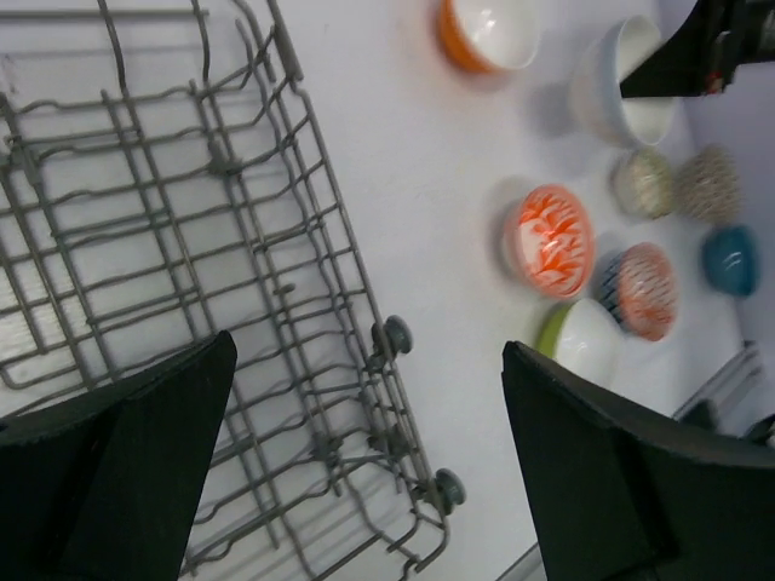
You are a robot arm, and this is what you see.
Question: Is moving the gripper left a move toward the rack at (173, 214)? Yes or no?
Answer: yes

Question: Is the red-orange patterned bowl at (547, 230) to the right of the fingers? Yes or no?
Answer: yes

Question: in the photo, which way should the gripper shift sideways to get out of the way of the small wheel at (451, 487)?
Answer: left

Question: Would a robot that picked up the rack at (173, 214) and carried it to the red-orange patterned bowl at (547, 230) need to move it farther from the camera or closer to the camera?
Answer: farther

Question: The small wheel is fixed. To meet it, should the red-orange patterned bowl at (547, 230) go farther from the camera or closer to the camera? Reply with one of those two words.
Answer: closer

